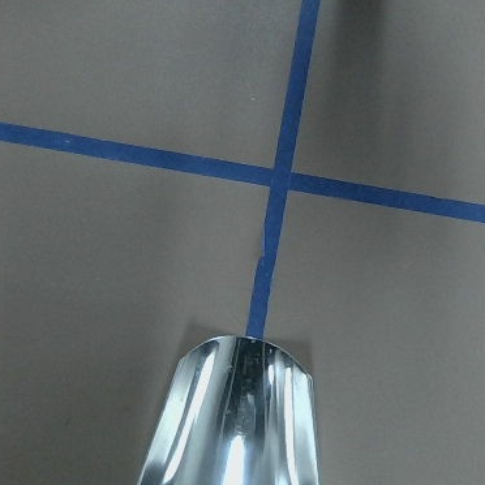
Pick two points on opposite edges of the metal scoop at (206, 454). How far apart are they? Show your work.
Physical span ≈ 8.8 cm
Edges: (147, 454), (316, 454)
Span in the image = 316 − 147 = 169 px
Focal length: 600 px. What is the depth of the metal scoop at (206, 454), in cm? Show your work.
Distance from the camera = focal length × physical span ÷ span in the image = 600 × 8.8 ÷ 169 = 31.2 cm
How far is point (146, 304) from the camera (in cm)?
33.1
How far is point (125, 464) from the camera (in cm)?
33.0
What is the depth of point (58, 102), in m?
0.330
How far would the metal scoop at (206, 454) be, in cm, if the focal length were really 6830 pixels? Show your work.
Distance from the camera = focal length × physical span ÷ span in the image = 6830 × 8.8 ÷ 169 = 355.6 cm
